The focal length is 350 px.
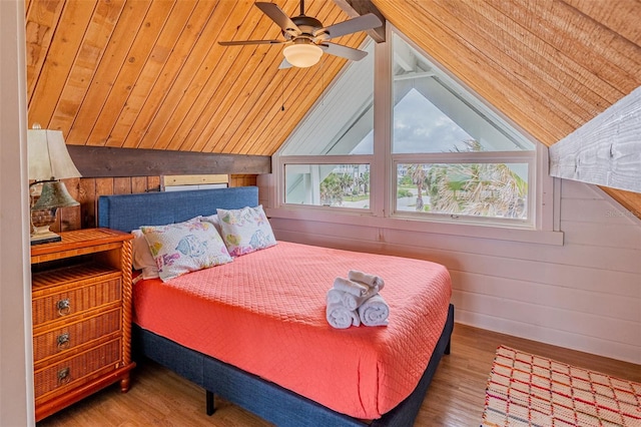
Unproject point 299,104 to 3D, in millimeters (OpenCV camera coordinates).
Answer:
(-235, -1246, 3992)

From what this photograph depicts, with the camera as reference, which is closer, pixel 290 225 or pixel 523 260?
pixel 523 260

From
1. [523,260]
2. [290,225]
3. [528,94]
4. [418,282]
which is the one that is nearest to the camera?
[528,94]

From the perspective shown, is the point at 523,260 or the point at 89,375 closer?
the point at 89,375

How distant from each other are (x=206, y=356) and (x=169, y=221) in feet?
4.87

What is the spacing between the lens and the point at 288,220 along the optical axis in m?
4.38

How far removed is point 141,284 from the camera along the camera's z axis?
244 cm

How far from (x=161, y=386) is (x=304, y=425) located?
124 cm

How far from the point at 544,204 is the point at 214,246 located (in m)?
2.74

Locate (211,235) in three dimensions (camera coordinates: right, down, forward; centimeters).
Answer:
(-91, 18, 290)

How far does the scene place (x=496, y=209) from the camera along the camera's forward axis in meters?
3.18

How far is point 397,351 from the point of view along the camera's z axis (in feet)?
5.30

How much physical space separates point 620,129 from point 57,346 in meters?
2.75

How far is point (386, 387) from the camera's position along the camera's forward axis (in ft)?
4.96

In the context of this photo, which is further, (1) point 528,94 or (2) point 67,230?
(2) point 67,230

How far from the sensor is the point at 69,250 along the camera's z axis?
203cm

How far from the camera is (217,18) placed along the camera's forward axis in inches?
95.4

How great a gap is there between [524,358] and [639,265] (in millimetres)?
1089

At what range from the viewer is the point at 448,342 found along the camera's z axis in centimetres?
265

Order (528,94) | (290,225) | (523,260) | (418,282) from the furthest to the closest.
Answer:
(290,225)
(523,260)
(418,282)
(528,94)

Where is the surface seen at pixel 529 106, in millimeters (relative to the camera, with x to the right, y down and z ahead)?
(1241, -634, 2068)

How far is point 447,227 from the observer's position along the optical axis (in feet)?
10.7

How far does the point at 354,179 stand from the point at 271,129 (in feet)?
3.68
